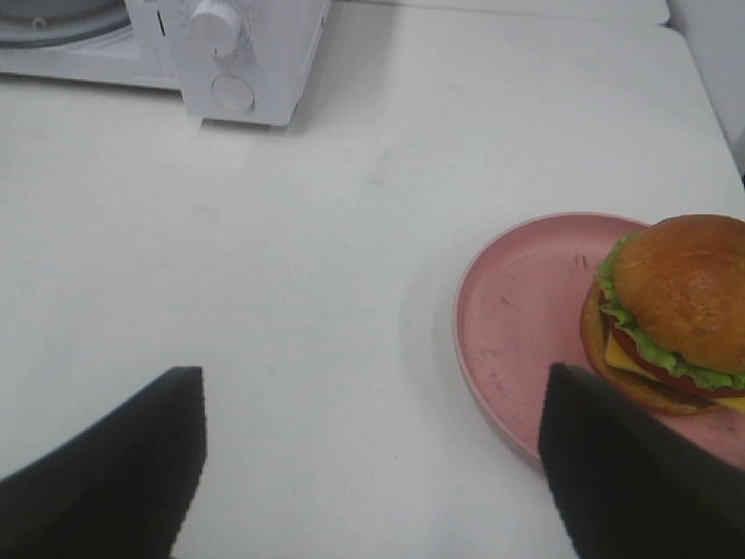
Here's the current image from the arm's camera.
Query: Tell me the sideways offset of the burger at [669, 312] relative to the end effector.
Result: 157 mm right
Query: Please say whether the pink plate at [524, 315] lies to the right of the robot's hand.
Result: yes
Query: Along the viewing direction, how far away is the burger at [669, 312]?
Result: 303 mm
Query: Project the fingertip-to-pink plate at [524, 315] vector onto the approach axis: how long is it?
Result: 264 mm
